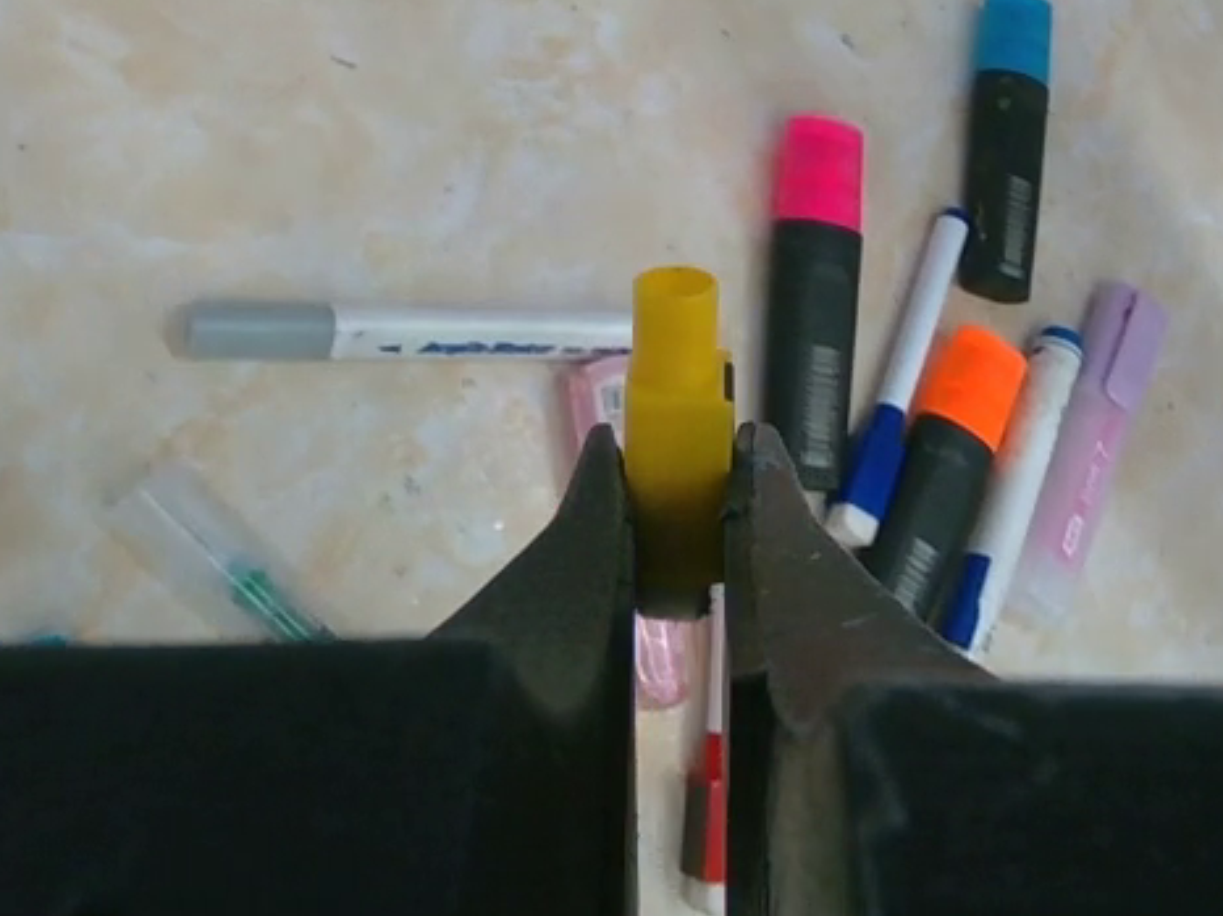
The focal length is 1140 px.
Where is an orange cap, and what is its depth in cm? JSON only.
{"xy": [972, 381], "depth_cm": 33.0}
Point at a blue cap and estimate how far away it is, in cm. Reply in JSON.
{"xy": [1019, 14], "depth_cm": 37.4}
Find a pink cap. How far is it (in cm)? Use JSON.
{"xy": [817, 171], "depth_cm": 32.0}
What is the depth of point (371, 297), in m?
0.27
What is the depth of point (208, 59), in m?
0.27
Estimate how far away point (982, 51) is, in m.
0.37
